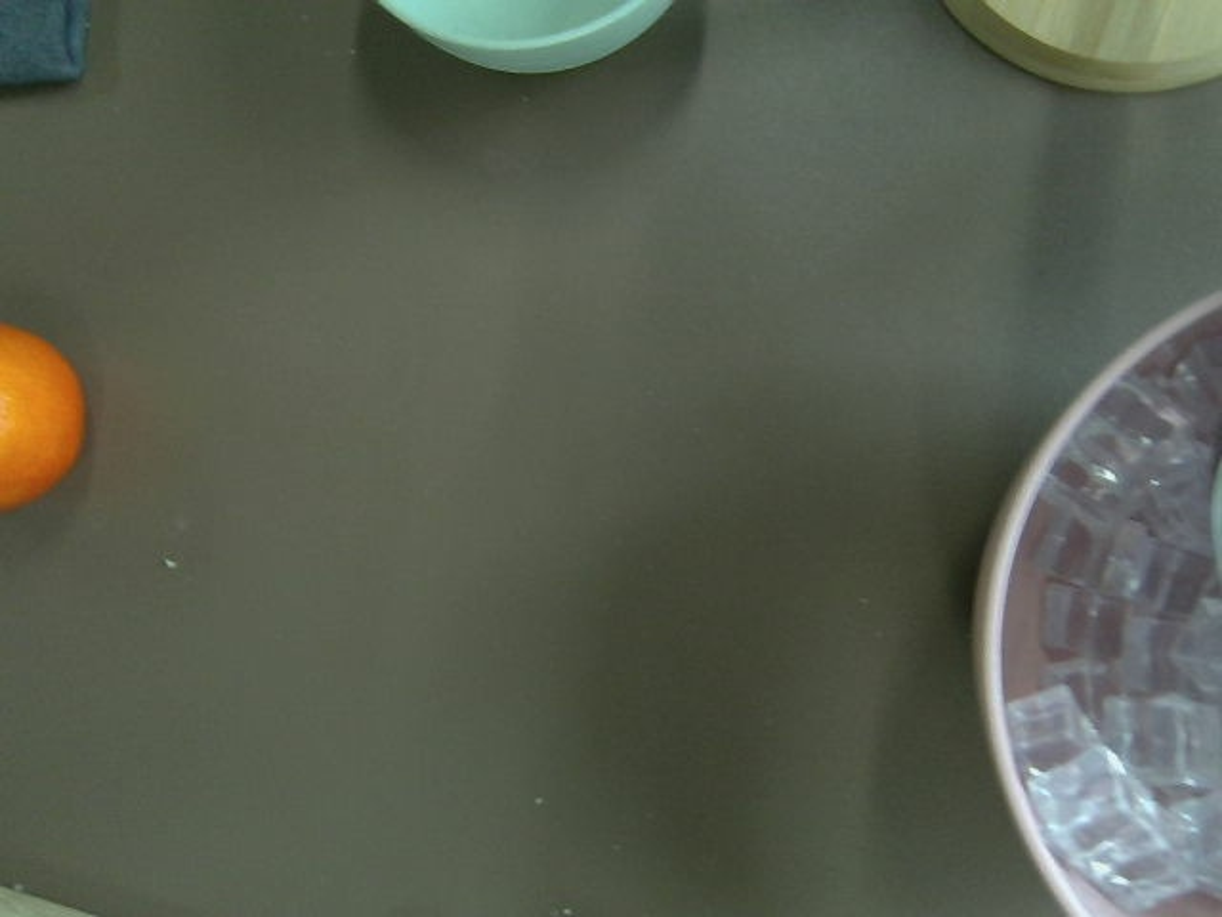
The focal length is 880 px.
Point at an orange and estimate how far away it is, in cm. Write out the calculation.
Location: (41, 383)
Endpoints: (42, 339), (42, 493)
Size in pixels = 493 - 339 = 154 px
Physical size: about 5.9 cm
Distance = focal length * physical size / size in pixels = 880 * 5.9 / 154 = 33.7 cm
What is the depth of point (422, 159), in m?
0.340
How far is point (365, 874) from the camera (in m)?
0.325
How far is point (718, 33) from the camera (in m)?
0.327
